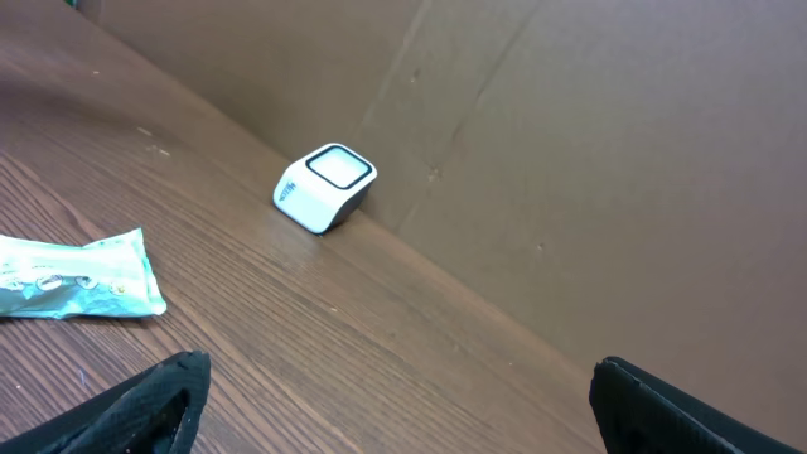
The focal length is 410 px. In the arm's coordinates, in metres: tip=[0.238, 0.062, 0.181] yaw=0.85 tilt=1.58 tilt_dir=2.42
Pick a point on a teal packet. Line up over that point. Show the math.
Teal packet: at (63, 281)
Spot straight below the gripper: below the picture
Error right in the picture: about -0.154 m
Error up in the picture: about 0.150 m
Picture right, in the arm's axes = (cos(yaw), sin(yaw)) = (cos(0.85), sin(0.85)) = (0.660, 0.751)
Picture up, in the arm's axes = (-sin(yaw), cos(yaw)) = (-0.751, 0.660)
Move = error right * picture right + error up * picture up = -0.154 * (0.660, 0.751) + 0.150 * (-0.751, 0.660) = (-0.214, -0.017) m
Target = tip + move = (0.238, 0.062) + (-0.214, -0.017) = (0.024, 0.045) m
Distance to move = sqrt((-0.214)^2 + (-0.017)^2) = 0.215 m
Lined up to begin with (within 0.02 m)? 0.215 >= 0.02, so no
